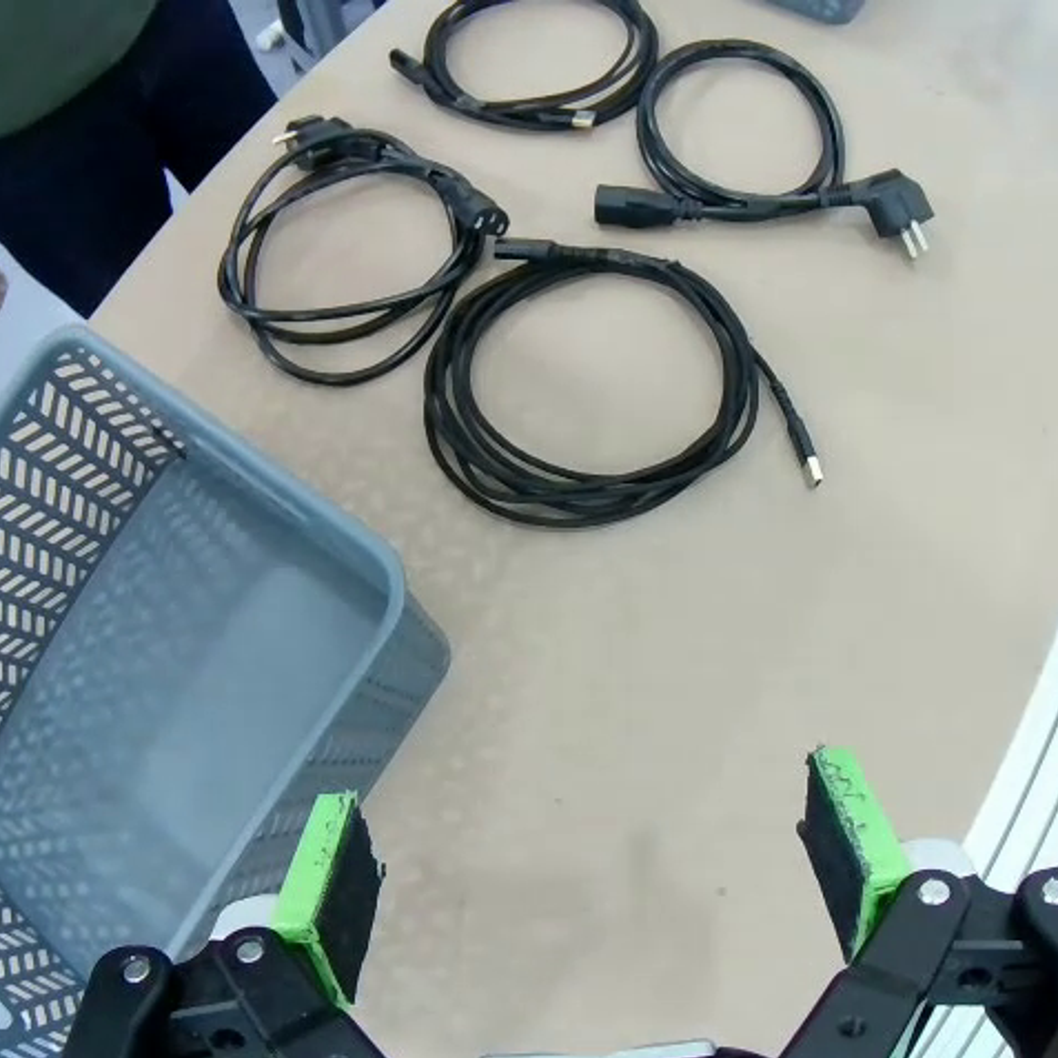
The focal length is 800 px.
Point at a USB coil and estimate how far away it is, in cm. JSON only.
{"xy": [593, 389], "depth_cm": 41.2}
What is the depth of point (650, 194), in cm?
42.2
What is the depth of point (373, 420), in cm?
41.5
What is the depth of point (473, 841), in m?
0.35
